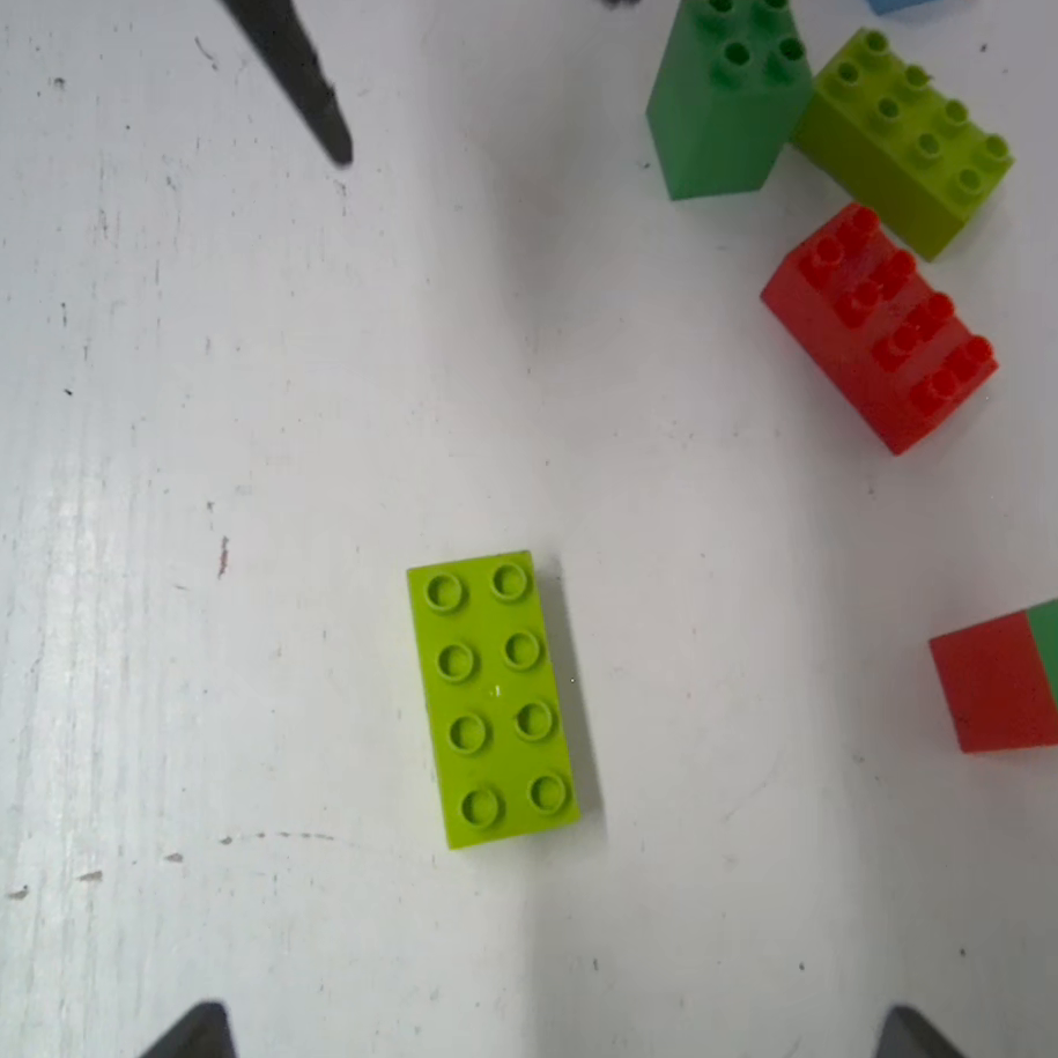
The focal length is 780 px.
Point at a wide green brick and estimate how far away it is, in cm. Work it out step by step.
Pixel: (476, 601)
Opposite edges: (427, 710), (556, 686)
Size in pixels = sqrt((556 - 427)^2 + (710 - 686)^2) = 131 px
True size ≈ 3.1 cm
Distance = focal length * true size / size in pixels = 780 * 3.1 / 131 = 18.5 cm
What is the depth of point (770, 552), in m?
0.229
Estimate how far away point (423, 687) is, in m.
0.187
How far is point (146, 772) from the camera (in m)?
0.192
